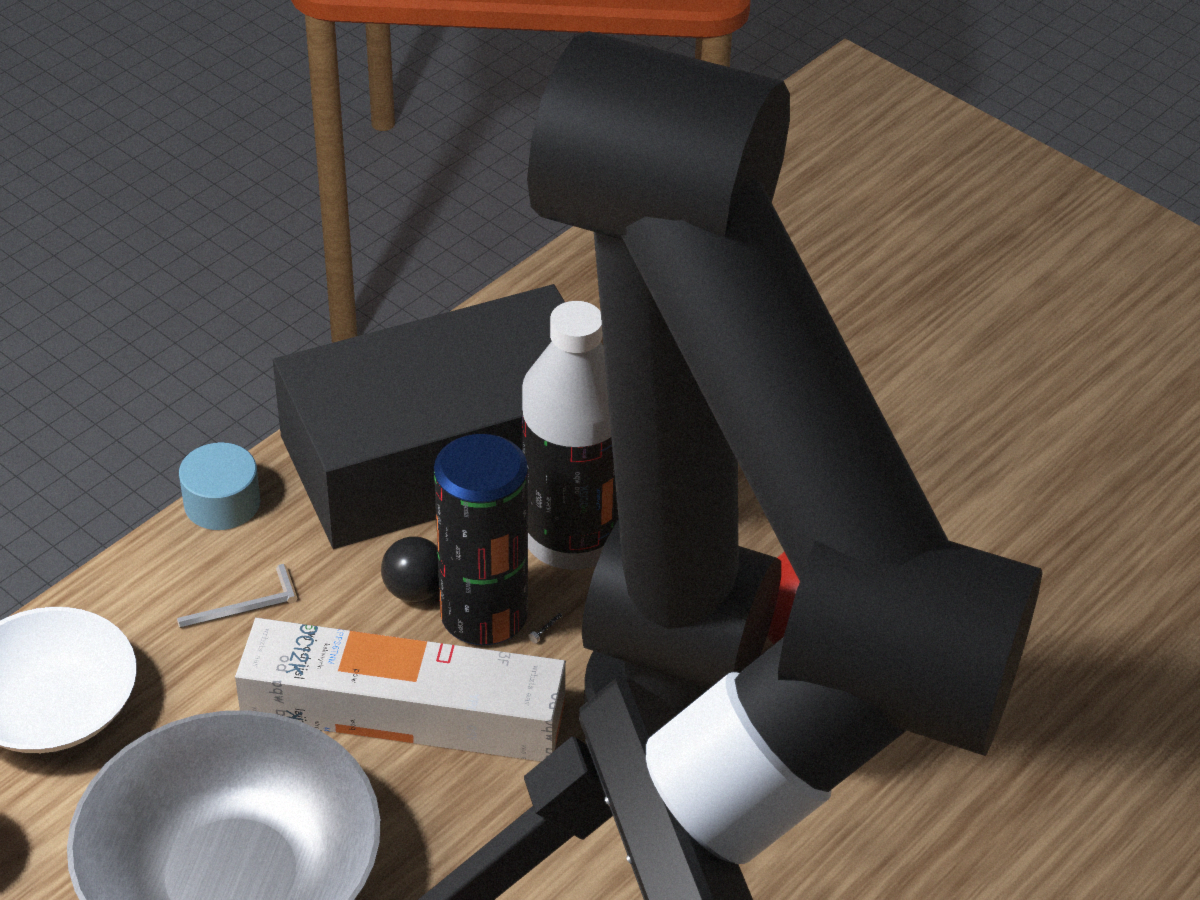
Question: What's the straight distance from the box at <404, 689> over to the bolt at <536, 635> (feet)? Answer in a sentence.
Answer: That's roughly 0.3 ft.

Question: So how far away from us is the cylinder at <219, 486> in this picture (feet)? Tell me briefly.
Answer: 4.9 ft or so.

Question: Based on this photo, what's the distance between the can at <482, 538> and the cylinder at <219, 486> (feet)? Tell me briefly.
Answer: About 0.7 ft.

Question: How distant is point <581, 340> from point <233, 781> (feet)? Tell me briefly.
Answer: 1.0 ft or so.

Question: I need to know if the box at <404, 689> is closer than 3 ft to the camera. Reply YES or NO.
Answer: NO

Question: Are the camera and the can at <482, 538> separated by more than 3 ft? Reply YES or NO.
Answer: YES

